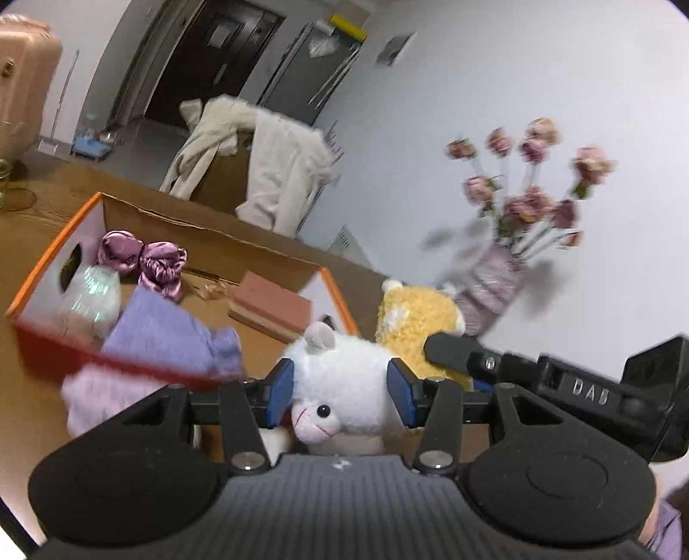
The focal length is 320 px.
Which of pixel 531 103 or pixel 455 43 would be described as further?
pixel 455 43

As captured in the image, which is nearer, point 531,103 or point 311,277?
point 311,277

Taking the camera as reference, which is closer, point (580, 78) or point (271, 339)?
point (271, 339)

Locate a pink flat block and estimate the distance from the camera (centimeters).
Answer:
(269, 308), 37.4 centimeters

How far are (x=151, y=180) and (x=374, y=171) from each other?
1828 mm

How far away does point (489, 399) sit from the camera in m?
0.092

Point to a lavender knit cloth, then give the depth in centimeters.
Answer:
(172,336), 24.4 centimeters

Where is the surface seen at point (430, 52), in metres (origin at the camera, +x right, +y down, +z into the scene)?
(0.488, -1.312, 1.398)

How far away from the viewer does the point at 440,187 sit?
1121 millimetres

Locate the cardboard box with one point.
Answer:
(56,259)

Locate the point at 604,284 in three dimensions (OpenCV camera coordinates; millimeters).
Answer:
(591, -6, 551)

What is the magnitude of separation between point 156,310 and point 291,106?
2.860 metres

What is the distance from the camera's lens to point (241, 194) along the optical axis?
1.041 m

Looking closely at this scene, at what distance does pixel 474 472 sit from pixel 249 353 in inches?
12.40

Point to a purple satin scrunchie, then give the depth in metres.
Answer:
(147, 261), 0.305 metres

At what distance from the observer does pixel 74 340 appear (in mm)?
153

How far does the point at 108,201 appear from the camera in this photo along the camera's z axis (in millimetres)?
297

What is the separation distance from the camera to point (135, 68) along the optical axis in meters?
2.283

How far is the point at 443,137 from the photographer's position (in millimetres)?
1172

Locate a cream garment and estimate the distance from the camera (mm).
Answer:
(276, 172), 1038 mm

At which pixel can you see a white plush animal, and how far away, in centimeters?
[345,384], 14.5 centimeters

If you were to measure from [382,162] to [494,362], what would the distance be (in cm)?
152.8

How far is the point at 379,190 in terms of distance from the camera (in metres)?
1.464
